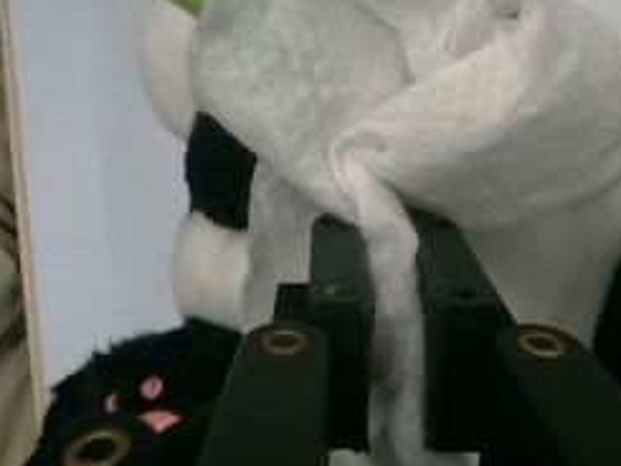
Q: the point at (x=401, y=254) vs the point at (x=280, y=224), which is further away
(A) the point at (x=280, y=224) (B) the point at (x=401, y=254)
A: A
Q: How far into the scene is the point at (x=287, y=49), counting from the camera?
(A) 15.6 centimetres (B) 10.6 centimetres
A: B
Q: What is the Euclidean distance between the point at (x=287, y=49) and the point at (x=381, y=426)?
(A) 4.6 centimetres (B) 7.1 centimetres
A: B
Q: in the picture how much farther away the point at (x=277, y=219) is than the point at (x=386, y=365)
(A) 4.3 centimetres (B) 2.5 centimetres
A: B
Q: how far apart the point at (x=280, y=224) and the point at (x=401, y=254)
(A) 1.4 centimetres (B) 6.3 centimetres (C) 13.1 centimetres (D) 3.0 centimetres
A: D
